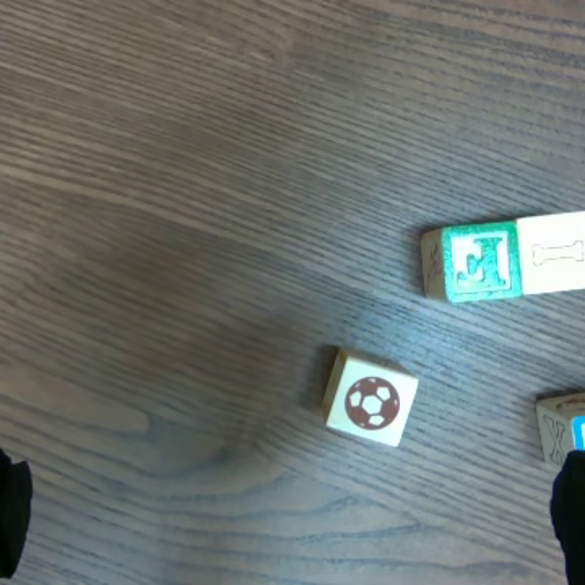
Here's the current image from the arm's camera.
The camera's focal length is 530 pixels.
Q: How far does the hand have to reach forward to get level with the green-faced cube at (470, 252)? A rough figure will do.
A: around 124 millimetres
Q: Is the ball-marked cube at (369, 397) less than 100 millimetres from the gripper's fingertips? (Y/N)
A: N
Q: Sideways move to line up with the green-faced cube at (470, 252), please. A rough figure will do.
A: right: 79 millimetres
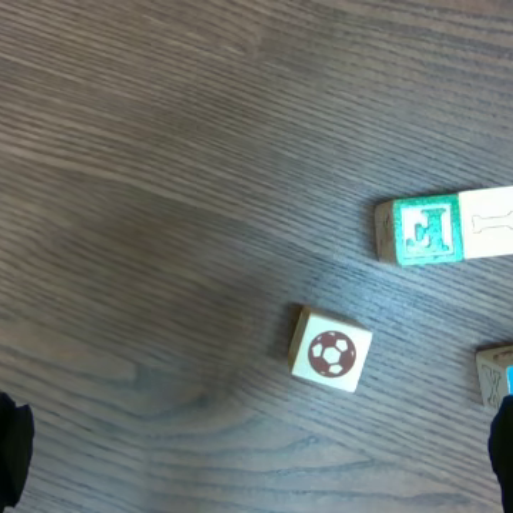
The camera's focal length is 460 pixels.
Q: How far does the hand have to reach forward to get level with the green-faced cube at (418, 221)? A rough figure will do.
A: around 124 millimetres
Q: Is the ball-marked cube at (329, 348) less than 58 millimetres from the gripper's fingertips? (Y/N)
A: N
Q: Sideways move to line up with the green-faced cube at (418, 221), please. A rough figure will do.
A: right: 80 millimetres
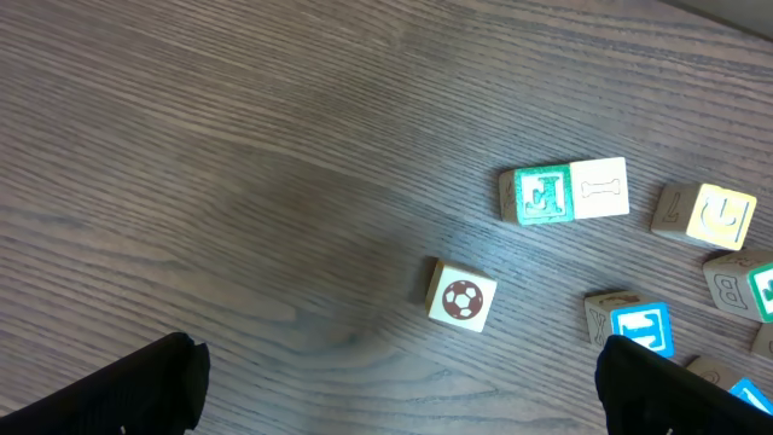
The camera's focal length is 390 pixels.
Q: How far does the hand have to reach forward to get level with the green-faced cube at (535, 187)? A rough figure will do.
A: around 124 millimetres
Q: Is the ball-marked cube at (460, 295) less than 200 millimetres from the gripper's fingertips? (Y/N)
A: Y
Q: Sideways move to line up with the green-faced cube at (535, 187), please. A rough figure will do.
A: right: 79 millimetres
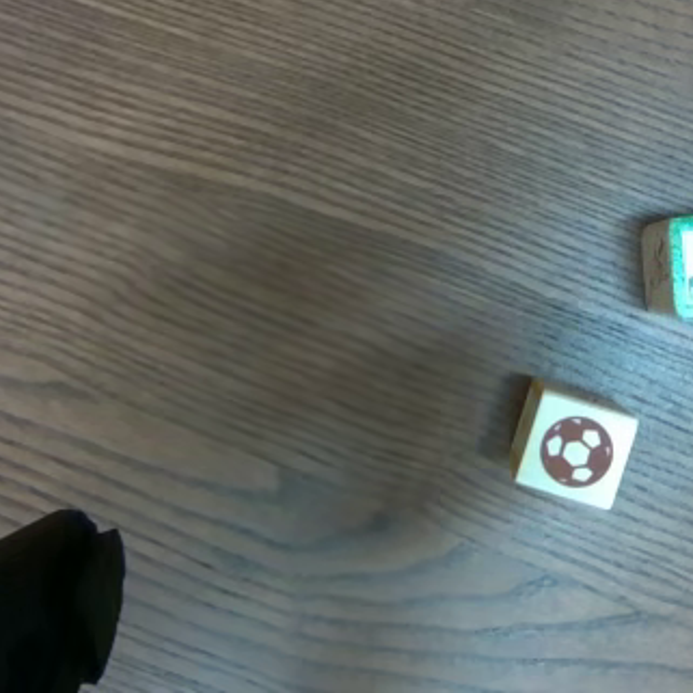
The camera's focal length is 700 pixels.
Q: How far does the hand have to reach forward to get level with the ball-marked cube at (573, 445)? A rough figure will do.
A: around 100 millimetres
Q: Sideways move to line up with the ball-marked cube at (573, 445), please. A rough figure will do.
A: right: 40 millimetres
